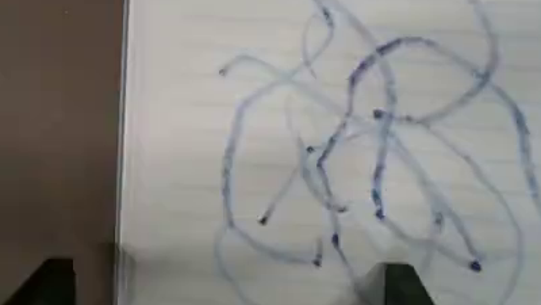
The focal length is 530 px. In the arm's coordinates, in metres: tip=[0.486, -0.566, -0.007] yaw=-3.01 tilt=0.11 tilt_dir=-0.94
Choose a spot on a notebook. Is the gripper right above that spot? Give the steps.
Notebook: at (402, 44)
Spot straight below the gripper: (231, 269)
Offset right in the picture ≈ 0.047 m
Offset up in the picture ≈ 0.065 m
Picture right, in the arm's axes = (cos(yaw), sin(yaw)) = (cos(-3.01), sin(-3.01)) = (-0.991, -0.131)
Picture up, in the arm's axes = (-sin(yaw), cos(yaw)) = (0.131, -0.991)
Move = offset right · picture right + offset up · picture up = 0.047 · (-0.991, -0.131) + 0.065 · (0.131, -0.991) = (-0.038, -0.071) m
Goal = tip + move = (0.486, -0.566) + (-0.038, -0.071) = (0.448, -0.637) m
Length of the move = √((-0.038)² + (-0.071)²) = 0.081 m
Lined up (within 0.02 m)? 0.081 ≥ 0.02, so no
